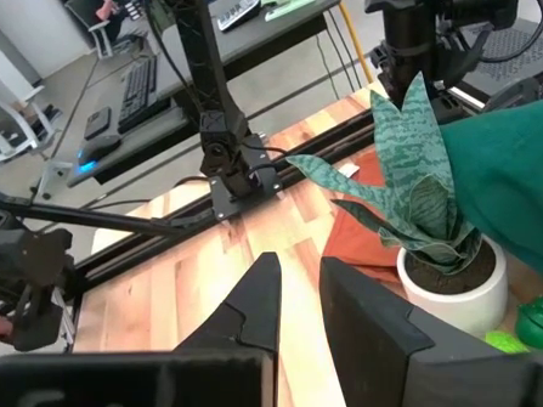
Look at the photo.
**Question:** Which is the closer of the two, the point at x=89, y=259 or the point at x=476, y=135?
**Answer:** point at x=476, y=135

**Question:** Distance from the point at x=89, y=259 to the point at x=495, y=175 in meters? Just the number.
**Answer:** 0.720

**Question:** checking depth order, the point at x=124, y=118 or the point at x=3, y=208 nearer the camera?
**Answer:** point at x=3, y=208

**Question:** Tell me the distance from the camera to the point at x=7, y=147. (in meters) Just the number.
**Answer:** 3.396

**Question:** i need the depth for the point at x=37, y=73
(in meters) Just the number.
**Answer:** 5.109

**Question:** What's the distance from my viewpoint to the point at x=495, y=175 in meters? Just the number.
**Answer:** 0.292

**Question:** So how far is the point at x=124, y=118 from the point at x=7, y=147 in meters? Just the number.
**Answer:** 3.065

